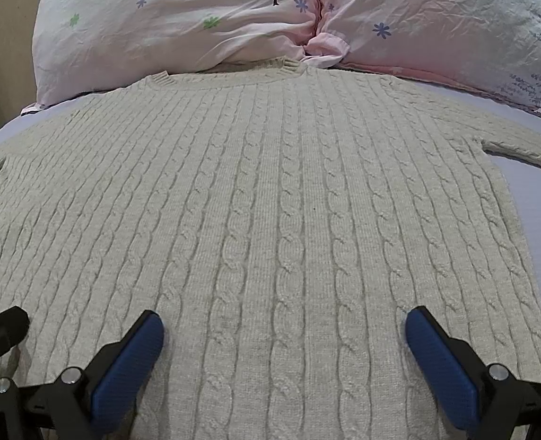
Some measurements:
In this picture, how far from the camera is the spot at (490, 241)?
~13.8 cm
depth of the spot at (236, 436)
~8.4 cm
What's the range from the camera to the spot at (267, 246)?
~14.6 cm
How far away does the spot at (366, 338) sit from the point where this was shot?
~10.9 cm
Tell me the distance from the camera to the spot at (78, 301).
~12.4 cm
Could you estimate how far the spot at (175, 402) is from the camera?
~9.4 cm
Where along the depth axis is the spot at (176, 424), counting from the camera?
~8.8 cm
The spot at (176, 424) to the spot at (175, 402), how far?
~0.9 cm
